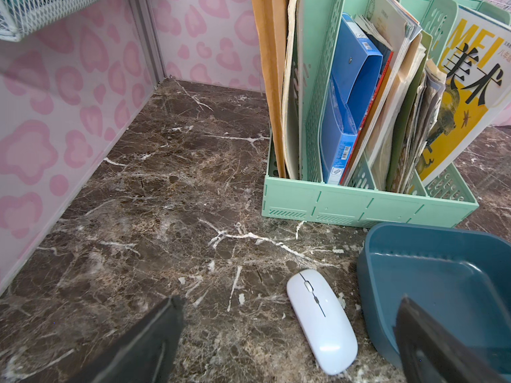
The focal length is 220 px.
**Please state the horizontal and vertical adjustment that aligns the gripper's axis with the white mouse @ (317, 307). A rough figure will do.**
4 cm right; 17 cm down

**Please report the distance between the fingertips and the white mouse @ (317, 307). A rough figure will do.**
21 cm

